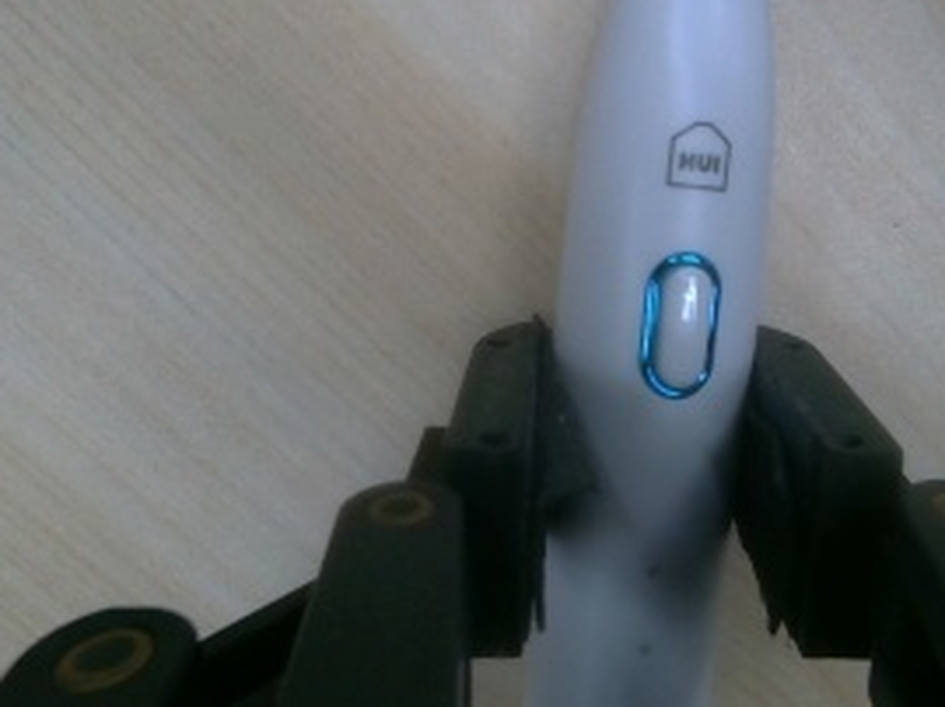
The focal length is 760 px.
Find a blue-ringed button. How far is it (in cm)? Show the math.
Position in the image: (684, 323)
Edge pixels: (673, 398), (686, 255)
Size in pixels = sqrt((686 - 673)^2 + (398 - 255)^2) = 144 px
Real size ≈ 1.6 cm
Depth = focal length * real size / size in pixels = 760 * 1.6 / 144 = 8.4 cm
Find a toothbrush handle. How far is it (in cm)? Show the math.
Position in the image: (659, 372)
Edge pixels: (559, 329), (754, 344)
Size in pixels = sqrt((754 - 559)^2 + (344 - 329)^2) = 196 px
Real size ≈ 2.2 cm
Depth = focal length * real size / size in pixels = 760 * 2.2 / 196 = 8.5 cm
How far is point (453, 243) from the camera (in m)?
0.112
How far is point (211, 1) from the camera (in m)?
0.106
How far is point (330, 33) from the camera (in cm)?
10.6
